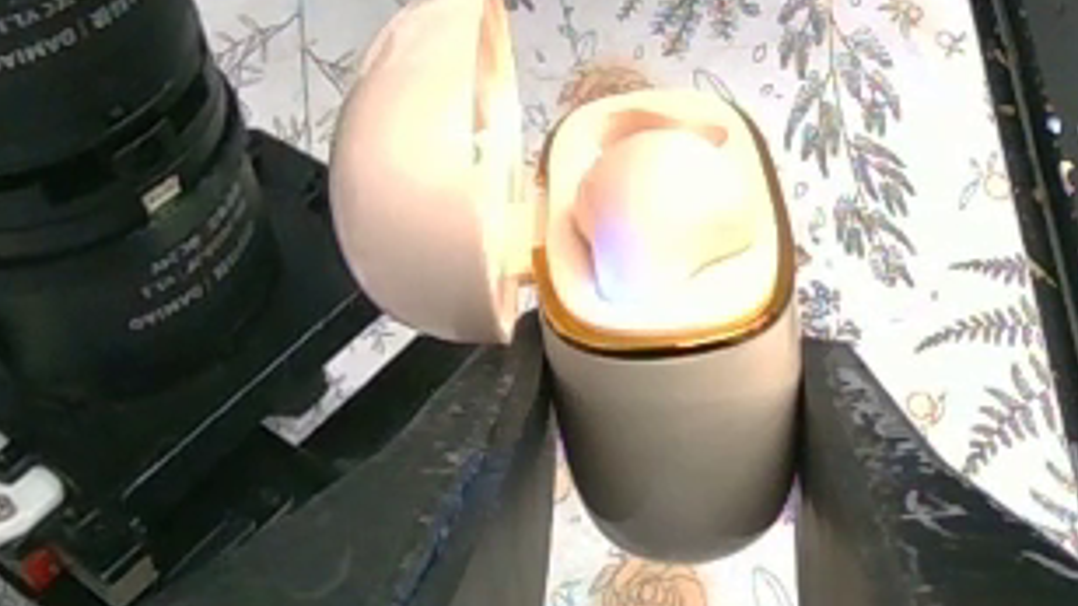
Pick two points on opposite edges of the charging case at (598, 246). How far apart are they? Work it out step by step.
True size ≈ 4.9 cm
Opposite edges: (382, 30), (793, 441)
Size in pixels = √((793 - 382)² + (441 - 30)²) = 581 px
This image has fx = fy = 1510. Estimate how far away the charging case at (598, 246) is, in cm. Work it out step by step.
Depth = focal length × true size / size in pixels = 1510 × 4.9 / 581 = 12.7 cm
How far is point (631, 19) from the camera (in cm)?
46.3
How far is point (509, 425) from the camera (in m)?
0.112
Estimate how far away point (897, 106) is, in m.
0.454
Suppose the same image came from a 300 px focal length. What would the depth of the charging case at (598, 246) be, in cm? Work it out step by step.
Depth = focal length × true size / size in pixels = 300 × 4.9 / 581 = 2.5 cm
